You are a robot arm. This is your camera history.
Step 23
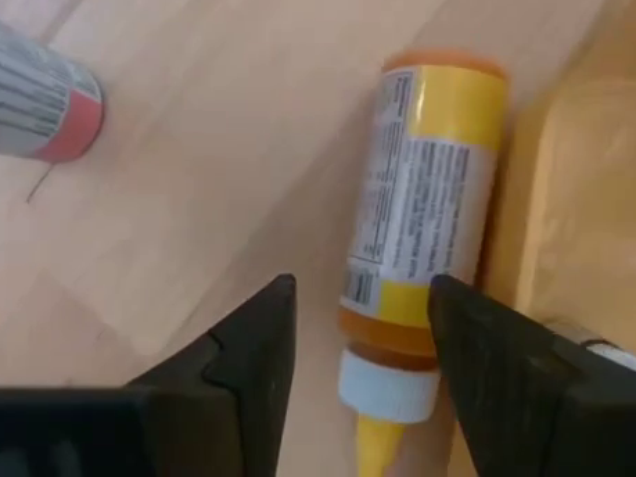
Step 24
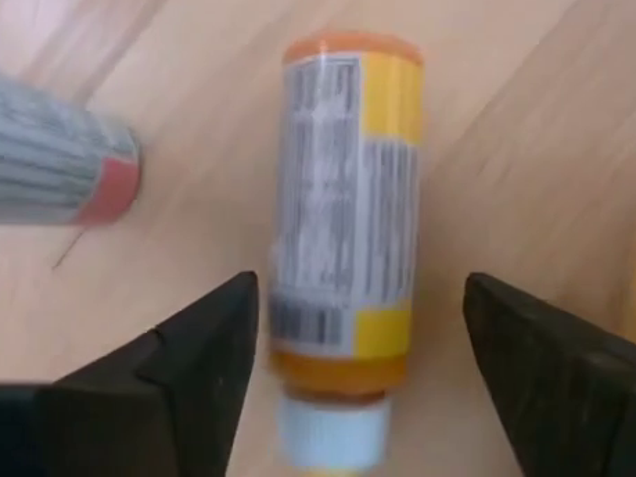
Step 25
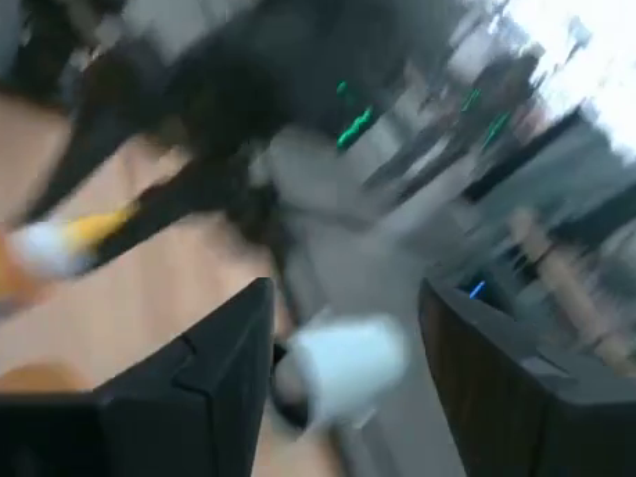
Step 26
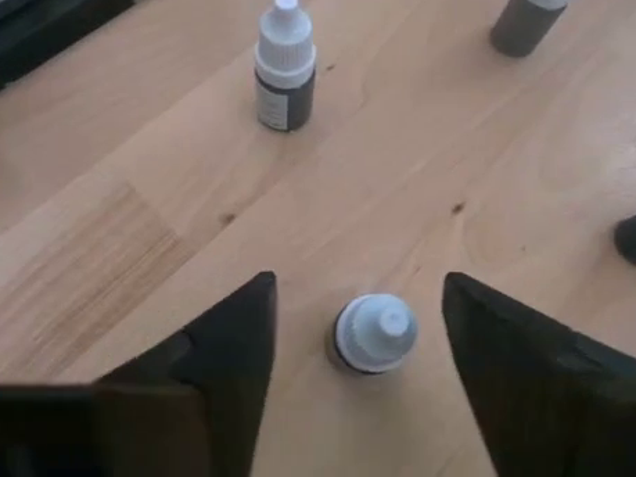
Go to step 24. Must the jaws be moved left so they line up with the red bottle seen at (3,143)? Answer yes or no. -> yes
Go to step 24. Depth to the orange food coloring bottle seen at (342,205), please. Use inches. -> 4 inches
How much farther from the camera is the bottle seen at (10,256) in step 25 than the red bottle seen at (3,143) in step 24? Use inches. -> 3 inches
